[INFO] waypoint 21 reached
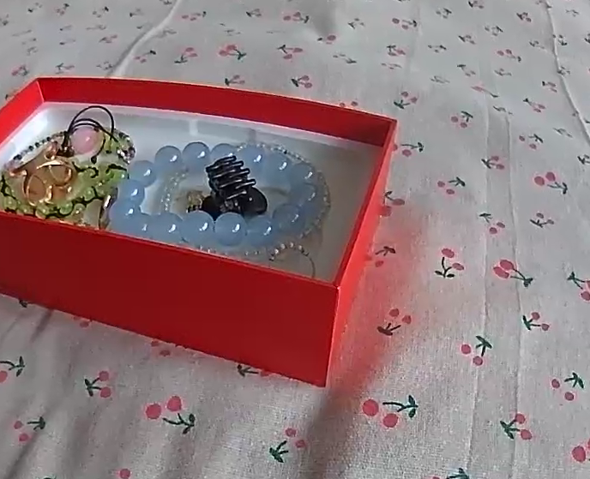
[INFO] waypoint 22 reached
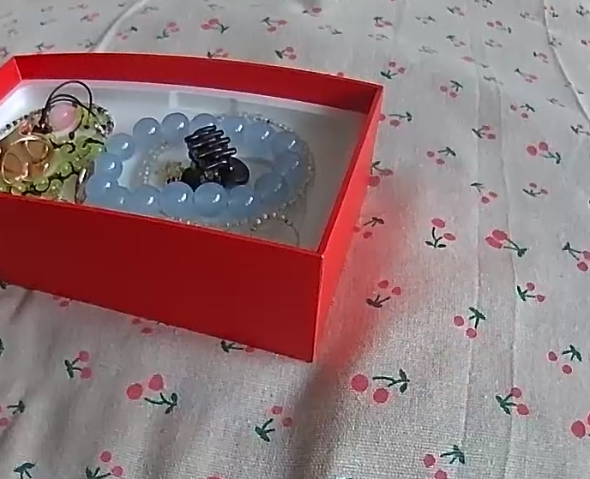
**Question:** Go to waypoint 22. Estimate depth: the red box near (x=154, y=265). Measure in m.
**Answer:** 0.164 metres

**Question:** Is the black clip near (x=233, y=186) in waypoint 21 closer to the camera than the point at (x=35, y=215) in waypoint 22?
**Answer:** nope

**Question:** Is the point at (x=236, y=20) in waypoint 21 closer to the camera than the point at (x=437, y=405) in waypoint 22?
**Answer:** nope

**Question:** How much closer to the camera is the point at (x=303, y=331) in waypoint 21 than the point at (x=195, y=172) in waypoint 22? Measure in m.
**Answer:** 0.025 metres

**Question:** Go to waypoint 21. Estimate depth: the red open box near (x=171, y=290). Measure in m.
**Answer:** 0.172 metres

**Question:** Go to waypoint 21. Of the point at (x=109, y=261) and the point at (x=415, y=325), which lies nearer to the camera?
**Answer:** the point at (x=109, y=261)

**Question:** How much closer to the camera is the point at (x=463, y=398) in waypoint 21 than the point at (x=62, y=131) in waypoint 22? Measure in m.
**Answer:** 0.042 metres

